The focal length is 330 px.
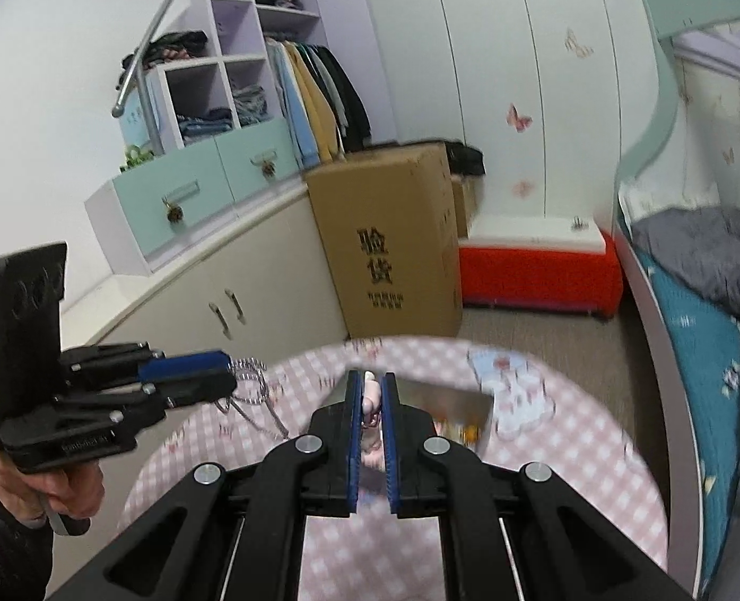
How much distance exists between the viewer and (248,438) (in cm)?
34.0

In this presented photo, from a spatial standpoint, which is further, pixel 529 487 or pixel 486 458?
pixel 486 458

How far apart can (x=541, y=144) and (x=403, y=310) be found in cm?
103.0

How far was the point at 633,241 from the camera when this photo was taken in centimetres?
101.2

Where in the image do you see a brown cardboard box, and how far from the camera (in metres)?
(397,242), 1.102 metres

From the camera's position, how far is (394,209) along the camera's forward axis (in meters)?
1.03

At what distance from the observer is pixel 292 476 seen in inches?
2.64

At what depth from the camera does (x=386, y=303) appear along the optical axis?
4.198 feet

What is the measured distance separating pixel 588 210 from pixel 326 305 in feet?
4.42

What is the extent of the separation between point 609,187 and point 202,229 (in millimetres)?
1737

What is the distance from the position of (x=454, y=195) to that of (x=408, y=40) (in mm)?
843

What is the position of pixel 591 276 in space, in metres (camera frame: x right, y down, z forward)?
(0.949, -0.105, 1.172)

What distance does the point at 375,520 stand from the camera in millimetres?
239

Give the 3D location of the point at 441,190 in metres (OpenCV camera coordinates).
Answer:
(0.254, -0.391, 1.099)

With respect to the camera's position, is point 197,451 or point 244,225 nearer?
point 197,451

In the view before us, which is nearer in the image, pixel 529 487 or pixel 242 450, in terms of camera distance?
pixel 529 487

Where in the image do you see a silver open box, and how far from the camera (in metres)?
[449,406], 0.283 metres

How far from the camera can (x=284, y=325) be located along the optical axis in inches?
44.15

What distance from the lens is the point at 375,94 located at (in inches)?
54.37
